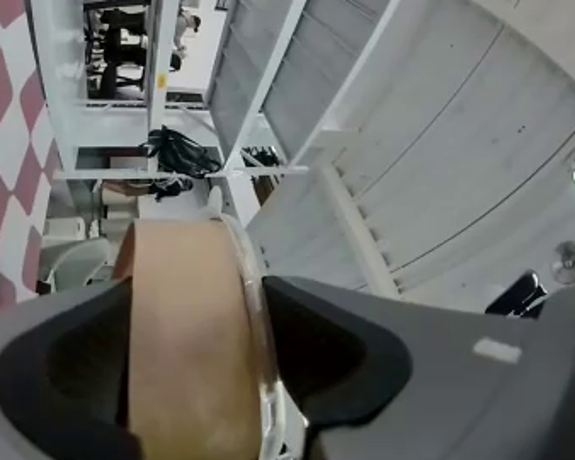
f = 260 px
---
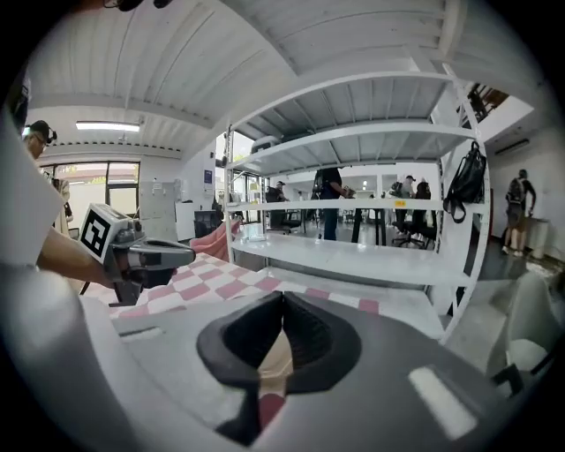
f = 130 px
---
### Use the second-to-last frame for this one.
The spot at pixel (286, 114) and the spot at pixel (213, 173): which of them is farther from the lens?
spot at pixel (286, 114)

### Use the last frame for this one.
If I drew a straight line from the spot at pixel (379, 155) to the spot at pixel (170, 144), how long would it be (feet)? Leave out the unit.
16.3

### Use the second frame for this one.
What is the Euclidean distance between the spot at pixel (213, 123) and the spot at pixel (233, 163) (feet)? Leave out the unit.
7.8

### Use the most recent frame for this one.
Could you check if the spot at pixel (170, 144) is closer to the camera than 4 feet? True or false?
False.

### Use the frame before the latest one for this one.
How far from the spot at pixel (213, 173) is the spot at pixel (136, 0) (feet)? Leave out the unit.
4.9

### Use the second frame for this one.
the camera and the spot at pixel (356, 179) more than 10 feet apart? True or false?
True.

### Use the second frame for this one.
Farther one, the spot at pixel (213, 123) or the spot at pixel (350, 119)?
spot at pixel (213, 123)

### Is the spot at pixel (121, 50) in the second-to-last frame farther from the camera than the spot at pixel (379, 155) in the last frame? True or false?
True.

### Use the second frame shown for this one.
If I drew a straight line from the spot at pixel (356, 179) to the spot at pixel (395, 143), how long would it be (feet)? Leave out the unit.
23.9

